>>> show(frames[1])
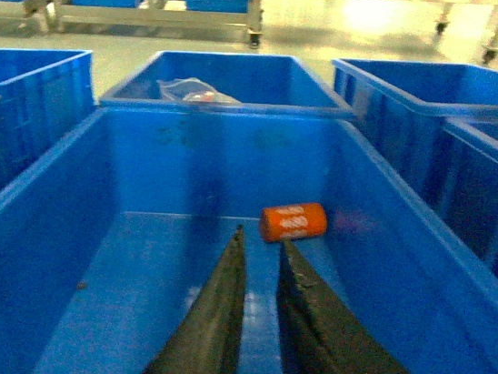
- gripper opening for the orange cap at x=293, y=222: 4.6 cm
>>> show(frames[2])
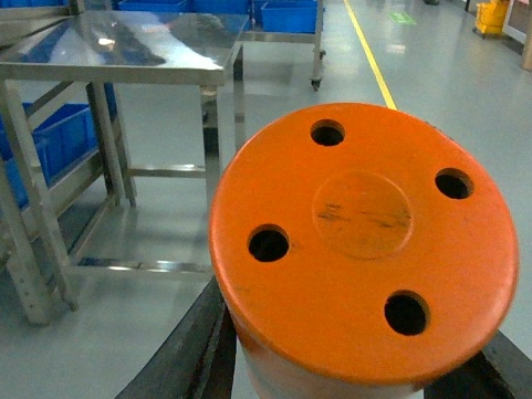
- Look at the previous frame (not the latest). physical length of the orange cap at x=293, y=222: 8.6 cm
